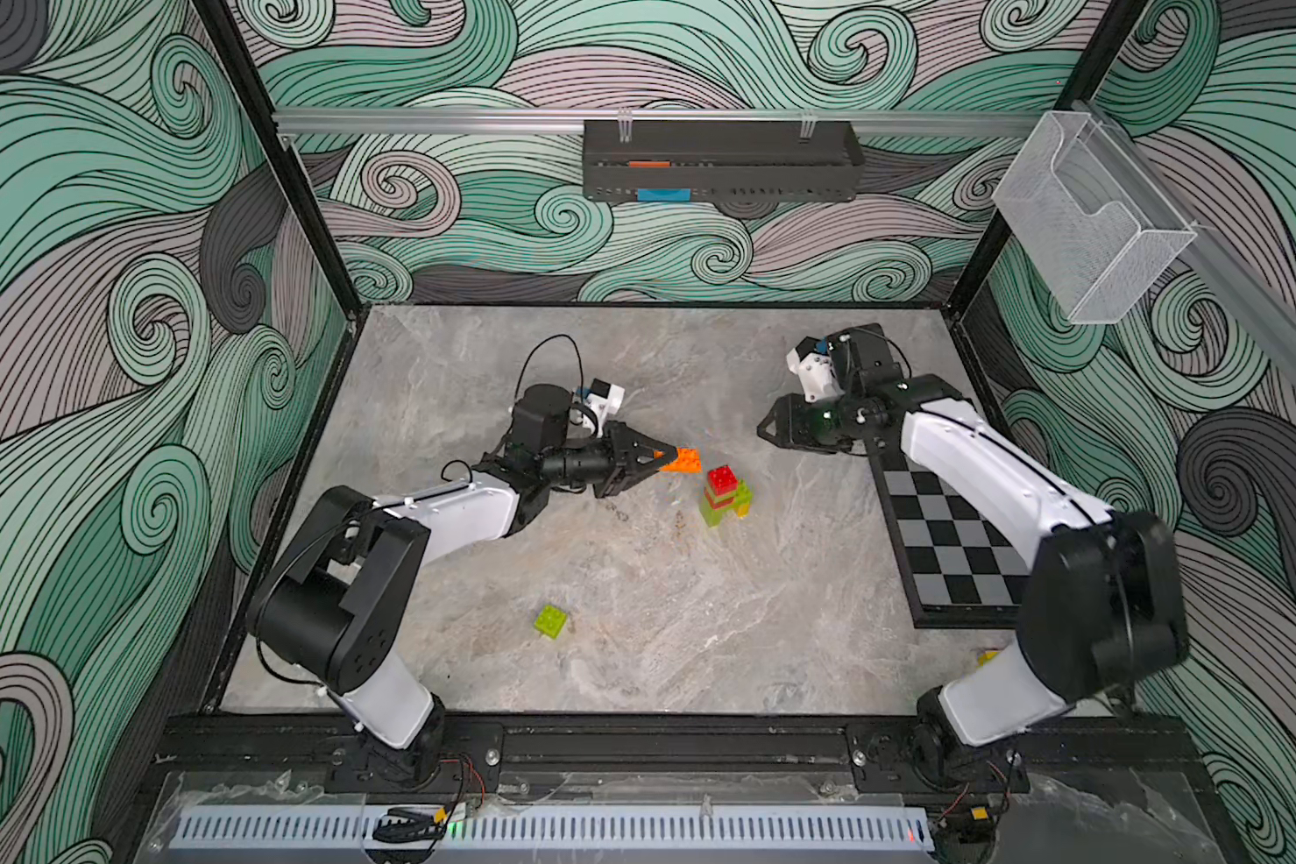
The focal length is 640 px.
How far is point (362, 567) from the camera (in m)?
0.516
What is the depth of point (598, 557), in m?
0.914
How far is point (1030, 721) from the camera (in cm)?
55.0
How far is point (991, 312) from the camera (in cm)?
117.0
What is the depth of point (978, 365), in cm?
120.5
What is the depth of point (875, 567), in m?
0.904
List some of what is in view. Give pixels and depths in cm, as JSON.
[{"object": "black base rail", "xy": [1100, 756], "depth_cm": 76.0}]
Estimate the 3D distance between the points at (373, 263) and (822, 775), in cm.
107.9
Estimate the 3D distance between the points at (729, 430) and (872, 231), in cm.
44.8
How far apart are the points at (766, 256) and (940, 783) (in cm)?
82.9
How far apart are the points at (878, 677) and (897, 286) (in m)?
0.733
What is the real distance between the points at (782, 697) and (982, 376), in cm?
73.2
